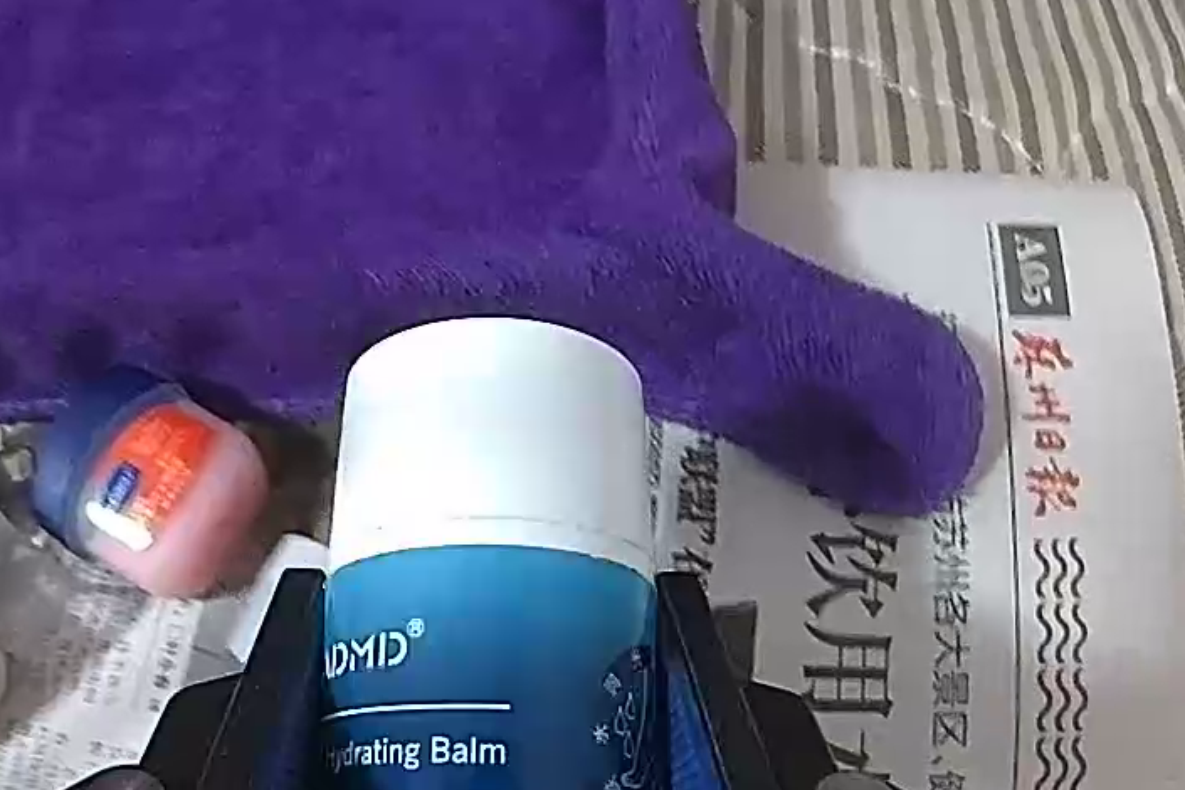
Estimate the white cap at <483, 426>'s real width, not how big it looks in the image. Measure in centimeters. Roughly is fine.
roughly 3cm
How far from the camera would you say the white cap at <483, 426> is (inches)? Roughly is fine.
roughly 4in
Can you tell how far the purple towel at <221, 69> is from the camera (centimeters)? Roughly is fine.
roughly 24cm
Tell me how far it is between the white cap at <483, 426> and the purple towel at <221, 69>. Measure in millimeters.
roughly 169mm
